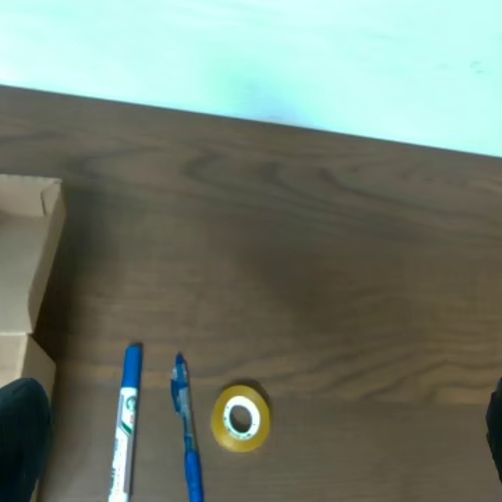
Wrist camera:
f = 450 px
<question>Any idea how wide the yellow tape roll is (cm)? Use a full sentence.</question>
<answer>The physical width of the yellow tape roll comes out to 5 centimetres.</answer>
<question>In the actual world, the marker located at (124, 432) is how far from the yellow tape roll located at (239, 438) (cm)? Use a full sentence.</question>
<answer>As the crow flies, the marker located at (124, 432) to the yellow tape roll located at (239, 438) is 10 centimetres.</answer>
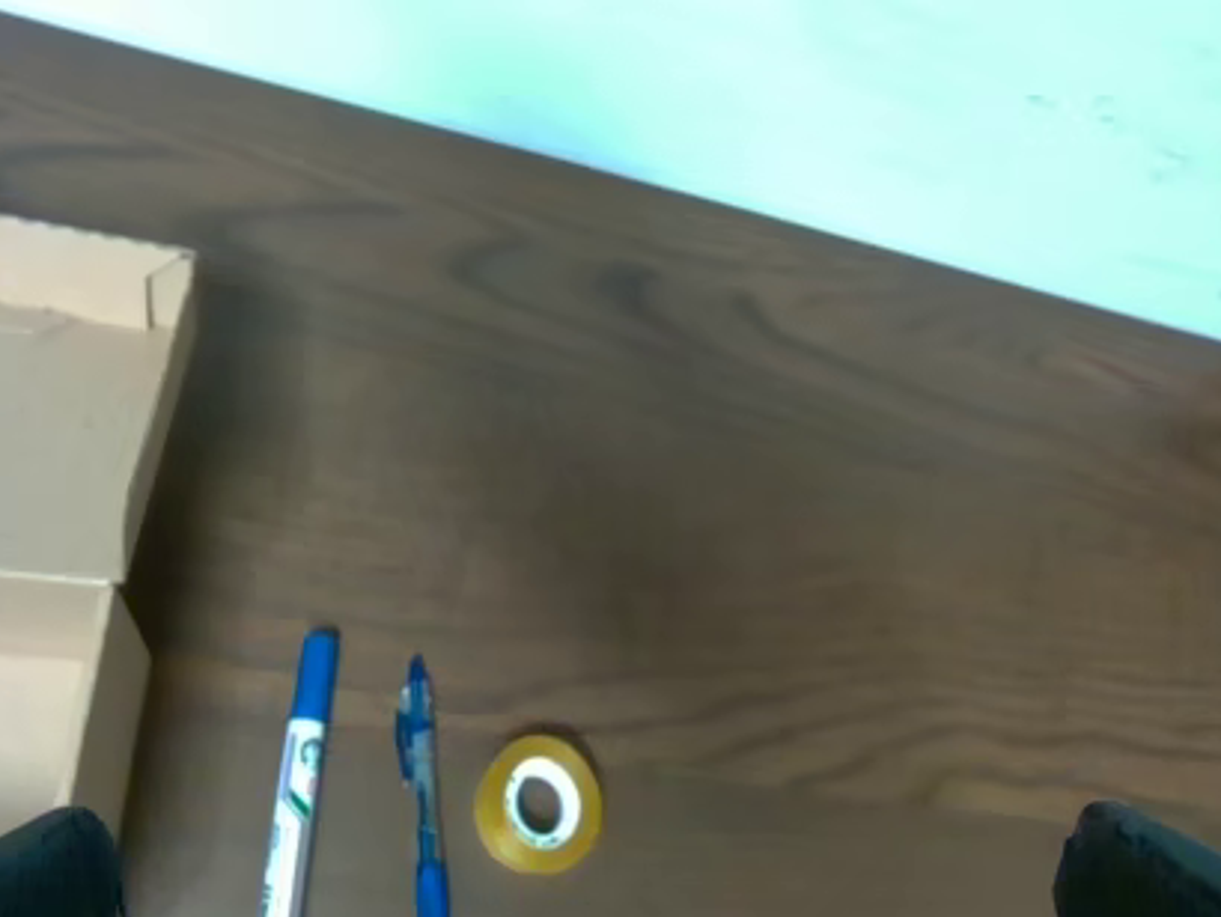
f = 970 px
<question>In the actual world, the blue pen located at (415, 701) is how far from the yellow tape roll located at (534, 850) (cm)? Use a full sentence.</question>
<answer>As the crow flies, the blue pen located at (415, 701) to the yellow tape roll located at (534, 850) is 8 centimetres.</answer>
